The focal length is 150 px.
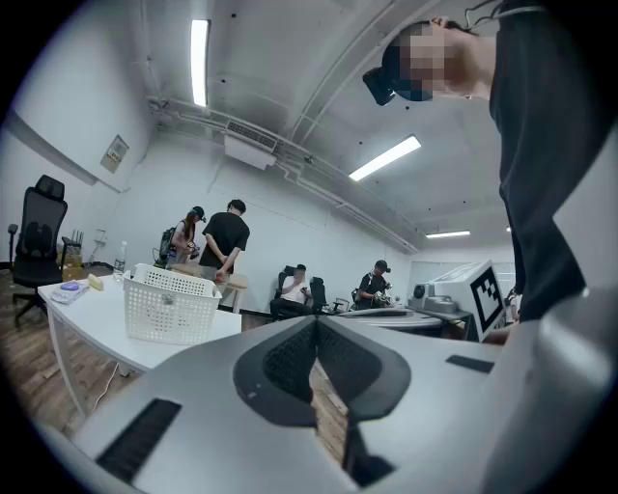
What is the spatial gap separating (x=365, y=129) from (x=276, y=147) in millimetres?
1661

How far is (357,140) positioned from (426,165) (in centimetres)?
155.9

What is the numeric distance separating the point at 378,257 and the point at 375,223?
1.271m

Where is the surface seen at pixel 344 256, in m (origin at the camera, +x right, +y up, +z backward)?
(0.840, -0.259, -3.723)

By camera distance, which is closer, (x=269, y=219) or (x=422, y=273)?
(x=269, y=219)

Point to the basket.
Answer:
[173,305]

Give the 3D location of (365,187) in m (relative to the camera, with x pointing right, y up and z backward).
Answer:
(1.072, 1.176, -2.709)

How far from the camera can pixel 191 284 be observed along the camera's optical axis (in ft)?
1.853

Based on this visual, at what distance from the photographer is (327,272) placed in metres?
3.473

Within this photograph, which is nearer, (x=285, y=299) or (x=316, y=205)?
(x=285, y=299)

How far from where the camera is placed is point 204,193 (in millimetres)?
2332

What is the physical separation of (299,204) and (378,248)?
9.221ft

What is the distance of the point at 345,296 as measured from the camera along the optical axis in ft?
12.108

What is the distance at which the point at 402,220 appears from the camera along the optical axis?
432.9 centimetres

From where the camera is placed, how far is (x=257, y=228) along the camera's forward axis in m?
2.791

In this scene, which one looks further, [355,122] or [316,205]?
[316,205]

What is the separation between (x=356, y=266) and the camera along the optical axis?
390.4 cm

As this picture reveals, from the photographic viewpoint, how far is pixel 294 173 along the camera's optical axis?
9.755 ft
